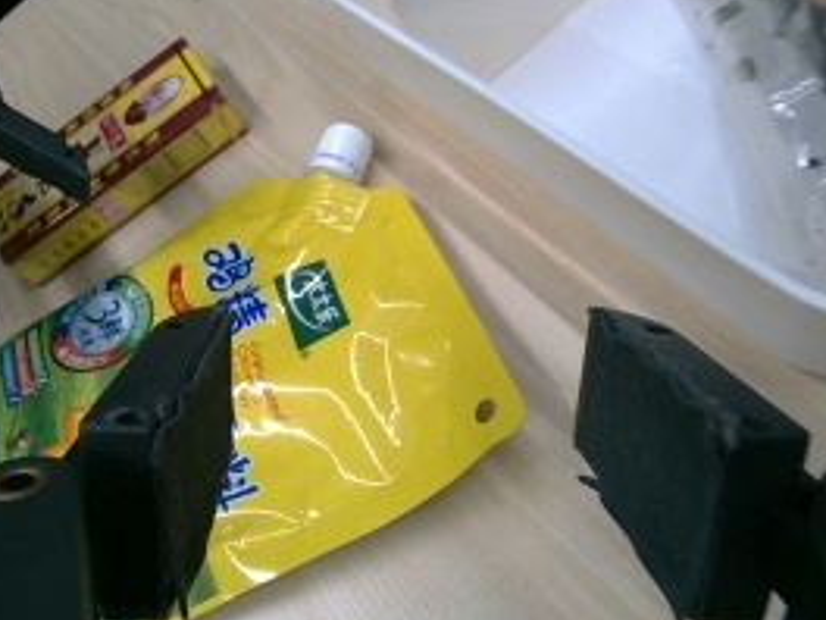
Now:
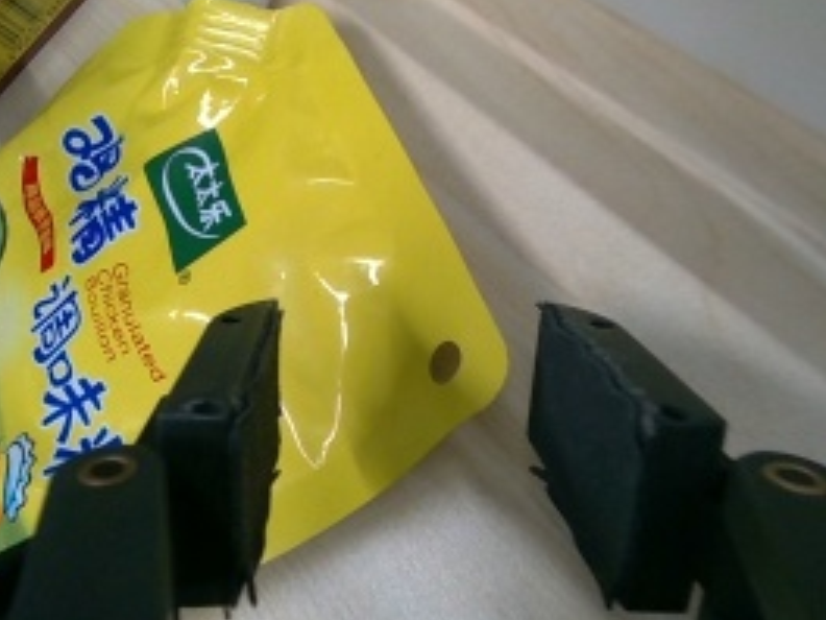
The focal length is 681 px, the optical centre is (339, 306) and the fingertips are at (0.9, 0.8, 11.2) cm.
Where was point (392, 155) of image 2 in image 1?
[451, 289]
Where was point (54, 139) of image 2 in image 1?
[197, 254]
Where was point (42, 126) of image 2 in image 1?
[188, 244]
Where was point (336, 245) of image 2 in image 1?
[411, 341]
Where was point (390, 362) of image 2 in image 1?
[447, 412]
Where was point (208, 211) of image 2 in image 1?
[321, 312]
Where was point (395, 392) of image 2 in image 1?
[450, 430]
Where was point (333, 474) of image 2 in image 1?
[403, 483]
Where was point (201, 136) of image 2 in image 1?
[315, 264]
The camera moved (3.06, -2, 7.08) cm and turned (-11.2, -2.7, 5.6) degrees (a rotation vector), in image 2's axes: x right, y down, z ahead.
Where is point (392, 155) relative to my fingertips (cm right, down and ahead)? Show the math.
Match in image 1: (451, 289)
Lens distortion: small
Corrected for the turn = (451, 289) rotated by (11.2, 2.7, -5.6) degrees = (479, 140)
Parallax in x = 479 − 392 = 87 px
Pixels from centre = 479 − 339 = 140 px
Depth = (focal length × move right − pixels from centre × move ahead) / parallax = (681 × 3.06 − 140 × 7.08) / 87 = (2083.86 − 991.2) / 87 = 1092.66 / 87 = 12.6 cm
Right of the camera = (x − centre x) × depth / focal length = (392 − 339) × 12.6 / 681 = 1.0 cm
Down from the camera = (y − centre y) × depth / focal length = (155 − 306) × 12.6 / 681 = -2.8 cm
From the fingertips = (right, down, depth) − fingertips = (1.0, -2.8, 12.6) − (0.9, 0.8, 11.2) = (0.1, -3.6, 1.4) cm
Is that point where the fingertips would close? no
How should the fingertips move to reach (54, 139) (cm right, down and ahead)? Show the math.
Match in image 1: (197, 254)
Lens distortion: small
Corrected for the turn = (197, 254) rotated by (11.2, 2.7, -5.6) degrees = (215, 131)
Parallax in x = 215 − 54 = 161 px
Pixels from centre = 215 − 339 = -124 px
Depth = (focal length × move right − pixels from centre × move ahead) / parallax = (681 × 3.06 − (-124) × 7.08) / 161 = (2083.86 − (-877.92)) / 161 = 2961.78 / 161 = 18.4 cm
Right of the camera = (x − centre x) × depth / focal length = (54 − 339) × 18.4 / 681 = -7.7 cm
Down from the camera = (y − centre y) × depth / focal length = (139 − 306) × 18.4 / 681 = -4.5 cm
From the fingertips = (right, down, depth) − fingertips = (-7.7, -4.5, 18.4) − (0.9, 0.8, 11.2) = (-8.6, -5.3, 7.2) cm
Is that point where the fingertips would close? no
